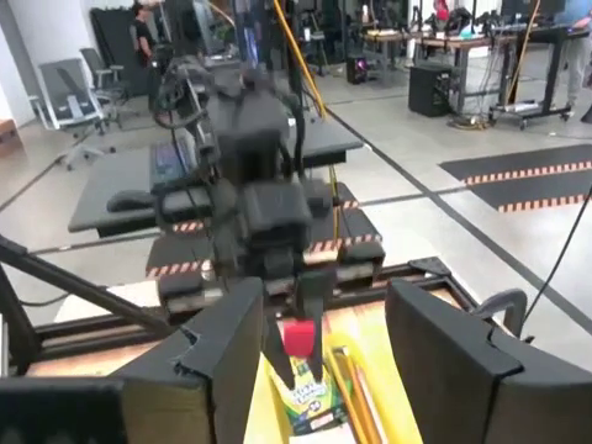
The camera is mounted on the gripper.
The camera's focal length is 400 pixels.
Input: Is it the case that the crayon box at pixel (x=308, y=397) is closer to the camera than the point at (x=41, y=83)? Yes or no?
Output: Yes
Input: Identify the one closer to the camera: the point at (x=243, y=237) or the point at (x=585, y=164).
Output: point at (x=243, y=237)
Input: which is deeper the point at (x=570, y=284) or the point at (x=43, y=46)
Output: point at (x=43, y=46)
Input: Tell me the distance from the viewpoint to the point at (x=406, y=28). Measure in m.
Output: 5.59
Input: What depth would a depth sensor at the camera report for the point at (x=130, y=57)? Measure in m.
Output: 5.40
Input: Roughly how far is the crayon box at pixel (x=308, y=397) from the point at (x=130, y=57) in the actual scene? Measure in m.
Output: 5.92
Input: For the log: distance between the point at (x=243, y=237) and the point at (x=43, y=46)? Measure in m.
Output: 6.52
